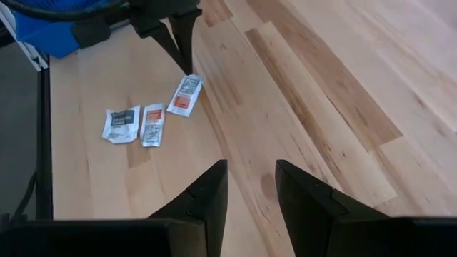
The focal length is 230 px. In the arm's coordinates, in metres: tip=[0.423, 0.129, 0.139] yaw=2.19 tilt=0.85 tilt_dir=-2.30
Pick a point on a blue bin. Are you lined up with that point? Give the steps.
Blue bin: pixel (48, 35)
Going straight down, the gripper lands at: (276, 208)
Offset right in the picture ≈ -0.321 m
Offset up in the picture ≈ 0.254 m
Picture right, in the arm's axes = (cos(yaw), sin(yaw)) = (cos(2.19), sin(2.19)) = (-0.580, 0.814)
Picture up, in the arm's axes = (-sin(yaw), cos(yaw)) = (-0.814, -0.580)
Move = offset right × picture right + offset up × picture up = -0.321 × (-0.580, 0.814) + 0.254 × (-0.814, -0.580) = (-0.021, -0.409) m
Target = tip + move = (0.423, 0.129) + (-0.021, -0.409) = (0.402, -0.280) m
Length of the move = √((-0.021)² + (-0.409)²) = 0.410 m
Lined up (within 0.02 m)? 0.410 ≥ 0.02, so no
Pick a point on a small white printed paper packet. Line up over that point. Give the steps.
Small white printed paper packet: pixel (151, 131)
Going straight down, the gripper lands at: (276, 208)
Offset right in the picture ≈ -0.150 m
Offset up in the picture ≈ 0.097 m
Picture right, in the arm's axes = (cos(yaw), sin(yaw)) = (cos(2.19), sin(2.19)) = (-0.580, 0.814)
Picture up, in the arm's axes = (-sin(yaw), cos(yaw)) = (-0.814, -0.580)
Move = offset right × picture right + offset up × picture up = -0.150 × (-0.580, 0.814) + 0.097 × (-0.814, -0.580) = (0.008, -0.178) m
Target = tip + move = (0.423, 0.129) + (0.008, -0.178) = (0.431, -0.049) m
Length of the move = √(0.008² + (-0.178)²) = 0.178 m
Already lined up (within 0.02 m)? 0.178 ≥ 0.02, so no
